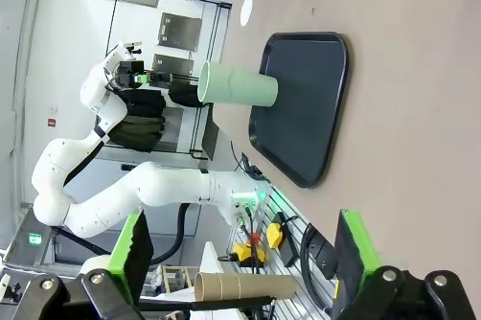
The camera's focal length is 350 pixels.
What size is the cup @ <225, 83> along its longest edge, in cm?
17.0 cm
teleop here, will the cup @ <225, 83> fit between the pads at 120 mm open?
yes
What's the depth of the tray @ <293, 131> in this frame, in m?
0.647 m
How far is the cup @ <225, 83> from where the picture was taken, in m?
0.684 m
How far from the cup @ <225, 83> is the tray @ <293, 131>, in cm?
16.4 cm
